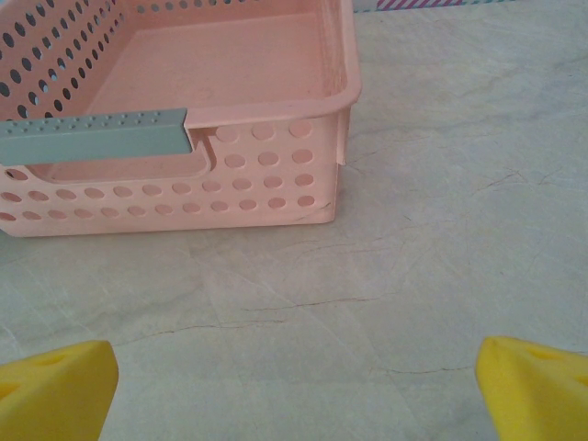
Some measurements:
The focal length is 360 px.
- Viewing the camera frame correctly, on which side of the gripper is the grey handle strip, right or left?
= left
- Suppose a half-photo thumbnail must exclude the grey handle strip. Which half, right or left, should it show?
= right
